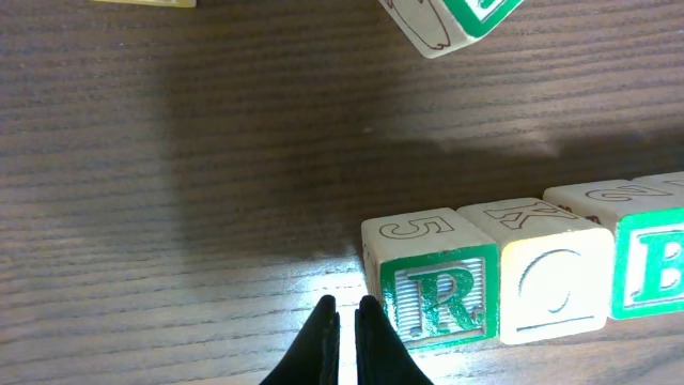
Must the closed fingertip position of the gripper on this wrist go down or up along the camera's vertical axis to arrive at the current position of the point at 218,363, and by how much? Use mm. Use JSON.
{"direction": "down", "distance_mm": 24}

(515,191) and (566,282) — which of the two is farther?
(515,191)

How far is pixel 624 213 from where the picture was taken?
3.41 inches

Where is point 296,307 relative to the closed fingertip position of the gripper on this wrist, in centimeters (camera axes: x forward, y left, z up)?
(2.0, 1.5, -0.4)

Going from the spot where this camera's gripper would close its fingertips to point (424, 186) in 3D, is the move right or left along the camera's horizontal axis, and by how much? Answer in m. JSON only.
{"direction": "right", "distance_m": 0.026}

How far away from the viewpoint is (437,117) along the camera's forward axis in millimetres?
105

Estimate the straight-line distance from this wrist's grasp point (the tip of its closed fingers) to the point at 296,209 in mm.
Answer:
34

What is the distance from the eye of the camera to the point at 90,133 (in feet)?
0.315

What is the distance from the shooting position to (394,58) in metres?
0.099

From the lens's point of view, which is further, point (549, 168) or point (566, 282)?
point (549, 168)

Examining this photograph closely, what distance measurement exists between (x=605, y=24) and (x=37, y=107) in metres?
0.164

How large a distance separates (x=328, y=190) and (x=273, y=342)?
2.20 inches

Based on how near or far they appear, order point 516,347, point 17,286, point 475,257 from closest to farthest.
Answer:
point 475,257 < point 17,286 < point 516,347

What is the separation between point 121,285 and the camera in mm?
107

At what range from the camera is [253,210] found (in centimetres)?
10.6

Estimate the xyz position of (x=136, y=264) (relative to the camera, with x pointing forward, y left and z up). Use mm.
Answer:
(106, 64, -22)

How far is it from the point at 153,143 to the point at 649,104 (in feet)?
0.504

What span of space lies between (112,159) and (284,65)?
0.056m

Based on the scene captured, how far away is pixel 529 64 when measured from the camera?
104 millimetres

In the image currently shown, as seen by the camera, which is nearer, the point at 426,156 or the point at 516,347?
the point at 426,156

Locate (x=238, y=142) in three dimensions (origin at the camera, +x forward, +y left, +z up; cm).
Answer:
(10.1, 3.0, 1.5)

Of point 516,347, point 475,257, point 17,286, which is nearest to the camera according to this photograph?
point 475,257

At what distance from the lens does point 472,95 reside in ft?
0.342

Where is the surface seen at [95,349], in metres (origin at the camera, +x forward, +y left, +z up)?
(0.112, 0.081, -0.051)

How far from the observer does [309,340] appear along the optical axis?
7.0 cm

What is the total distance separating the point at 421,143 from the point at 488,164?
0.076 feet

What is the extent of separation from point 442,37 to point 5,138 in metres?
0.118
